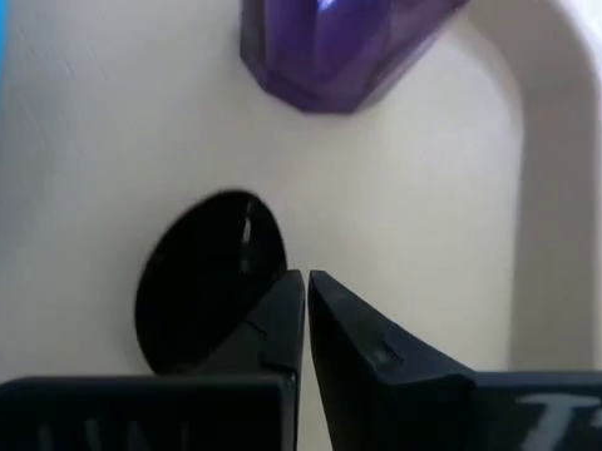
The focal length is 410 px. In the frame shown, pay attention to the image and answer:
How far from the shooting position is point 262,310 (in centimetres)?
8.0

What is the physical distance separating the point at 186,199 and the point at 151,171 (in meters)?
0.016

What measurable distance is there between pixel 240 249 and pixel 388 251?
2.22 inches

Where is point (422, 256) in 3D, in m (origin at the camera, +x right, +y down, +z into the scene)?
(0.044, 0.011, 0.152)

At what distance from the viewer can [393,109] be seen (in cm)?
16.5

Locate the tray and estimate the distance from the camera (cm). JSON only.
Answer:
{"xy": [428, 213], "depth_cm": 15.8}

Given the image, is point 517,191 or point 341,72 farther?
point 517,191

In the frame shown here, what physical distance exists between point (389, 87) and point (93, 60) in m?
0.106

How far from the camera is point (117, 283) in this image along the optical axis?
12.2 cm

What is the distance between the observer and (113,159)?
0.132 meters

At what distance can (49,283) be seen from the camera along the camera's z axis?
116 mm

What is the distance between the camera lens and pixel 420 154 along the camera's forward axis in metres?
0.163

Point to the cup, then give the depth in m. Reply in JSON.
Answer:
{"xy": [346, 44], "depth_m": 0.116}

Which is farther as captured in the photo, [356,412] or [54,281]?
[54,281]

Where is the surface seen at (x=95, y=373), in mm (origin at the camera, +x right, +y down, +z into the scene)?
(-60, 43, 114)

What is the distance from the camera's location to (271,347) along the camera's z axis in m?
0.065

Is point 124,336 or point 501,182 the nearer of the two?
point 124,336

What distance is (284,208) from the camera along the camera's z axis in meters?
0.143

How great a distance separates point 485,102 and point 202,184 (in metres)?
0.123

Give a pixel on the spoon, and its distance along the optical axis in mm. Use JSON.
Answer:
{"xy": [205, 291], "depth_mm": 117}
